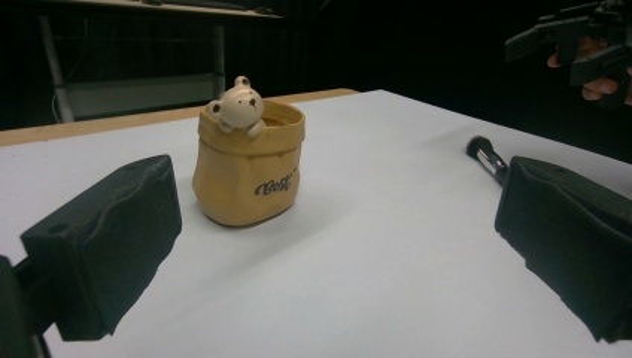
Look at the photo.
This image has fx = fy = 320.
Who's farther from the camera here, the pot located at (249, 169) or the brush located at (488, 158)?
Answer: The brush.
Measure how far the brush located at (488, 158) and the pot located at (249, 169) are from each other.
Answer: 12.0 inches.
Is the width of the pot located at (249, 169) above 7 inches? Yes or no?
Answer: No.
